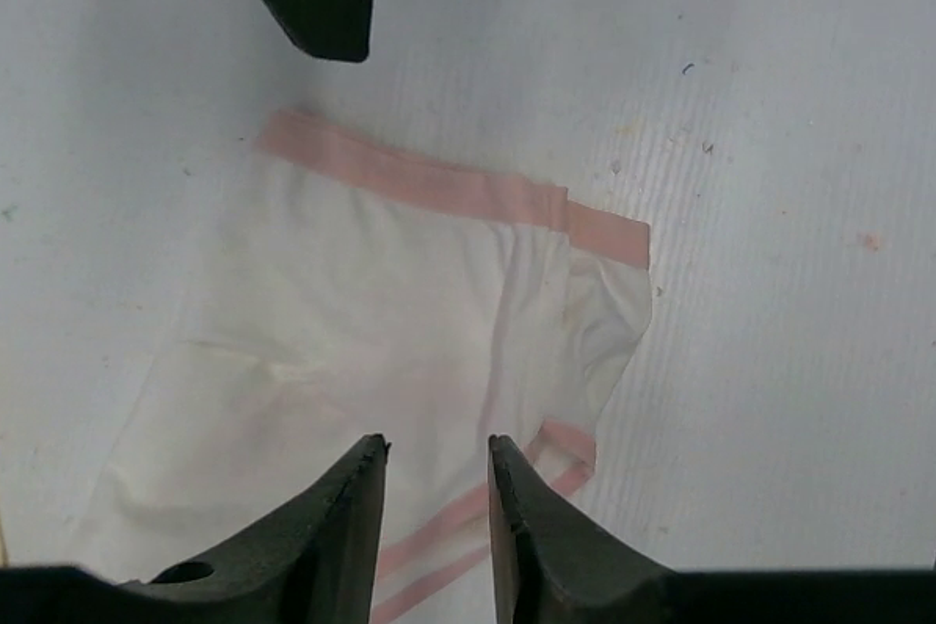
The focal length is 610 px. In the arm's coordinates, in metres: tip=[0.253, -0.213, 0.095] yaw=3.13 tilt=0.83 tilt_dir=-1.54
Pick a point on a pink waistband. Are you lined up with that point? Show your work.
Pink waistband: pixel (405, 177)
Where the gripper would land, going straight down: (458, 406)
Error right in the image ≈ -0.021 m
Error up in the image ≈ 0.086 m
Image right, in the arm's axes = (cos(yaw), sin(yaw)) = (cos(3.13), sin(3.13)) = (-1.000, 0.012)
Image up, in the arm's axes = (-sin(yaw), cos(yaw)) = (-0.012, -1.000)
Move = error right × image right + error up × image up = -0.021 × (-1.000, 0.012) + 0.086 × (-0.012, -1.000) = (0.020, -0.086) m
Target = tip + move = (0.253, -0.213) + (0.020, -0.086) = (0.273, -0.299) m
Length of the move = √(0.020² + (-0.086)²) = 0.088 m
Lined up (within 0.02 m)? 0.088 ≥ 0.02, so no
